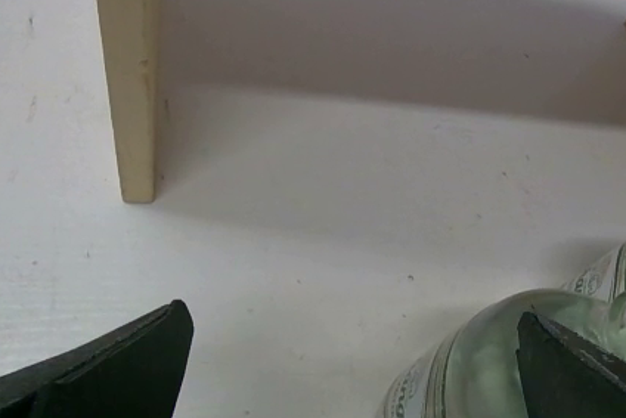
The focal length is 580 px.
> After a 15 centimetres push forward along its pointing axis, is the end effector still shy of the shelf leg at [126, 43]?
No.
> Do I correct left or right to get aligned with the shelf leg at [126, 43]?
Left.
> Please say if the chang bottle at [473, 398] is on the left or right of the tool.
Right.
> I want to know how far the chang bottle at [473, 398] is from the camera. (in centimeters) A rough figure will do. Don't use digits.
Nineteen centimetres.
